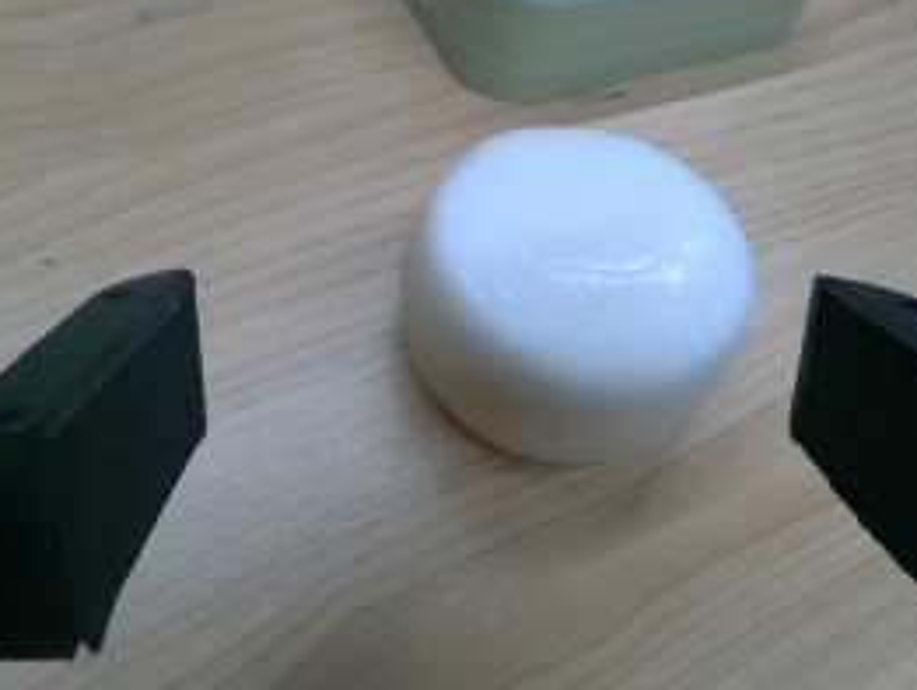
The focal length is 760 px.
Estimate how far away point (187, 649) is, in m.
0.127
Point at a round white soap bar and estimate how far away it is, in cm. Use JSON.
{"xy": [579, 288], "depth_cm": 13.1}
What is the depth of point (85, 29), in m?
0.213
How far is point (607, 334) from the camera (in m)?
0.128
